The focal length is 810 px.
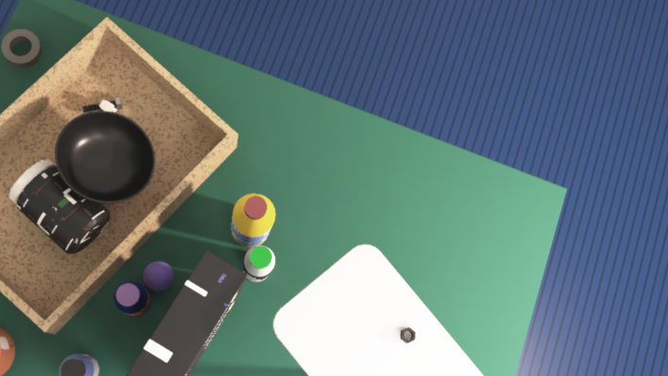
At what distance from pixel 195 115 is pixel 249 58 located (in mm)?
1075

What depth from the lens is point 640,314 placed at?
2281mm

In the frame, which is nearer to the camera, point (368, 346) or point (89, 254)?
point (368, 346)

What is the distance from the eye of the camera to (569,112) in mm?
2384

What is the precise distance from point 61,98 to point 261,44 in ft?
3.662

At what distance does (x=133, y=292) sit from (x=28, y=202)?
0.200 m

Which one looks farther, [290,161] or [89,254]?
[290,161]

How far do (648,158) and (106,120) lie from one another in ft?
5.752

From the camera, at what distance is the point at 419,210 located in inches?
50.15

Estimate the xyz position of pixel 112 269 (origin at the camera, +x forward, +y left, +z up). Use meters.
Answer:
(1.148, 0.315, -0.116)

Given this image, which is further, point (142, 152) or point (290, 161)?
point (290, 161)

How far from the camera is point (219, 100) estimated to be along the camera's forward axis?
126.4 centimetres

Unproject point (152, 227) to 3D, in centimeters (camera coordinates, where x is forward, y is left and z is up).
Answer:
(116.4, 26.1, -5.7)

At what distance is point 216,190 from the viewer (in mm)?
1233

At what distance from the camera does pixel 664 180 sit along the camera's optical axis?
238.2cm

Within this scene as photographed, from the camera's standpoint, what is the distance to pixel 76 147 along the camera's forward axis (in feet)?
3.795

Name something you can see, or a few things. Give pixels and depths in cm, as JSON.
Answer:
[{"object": "ball", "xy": [158, 276], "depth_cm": 115.1}, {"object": "bolt", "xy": [97, 107], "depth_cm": 121.7}, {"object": "box", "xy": [184, 333], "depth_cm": 91.8}, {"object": "jar", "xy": [58, 208], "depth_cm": 110.9}]

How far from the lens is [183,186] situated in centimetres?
115.2
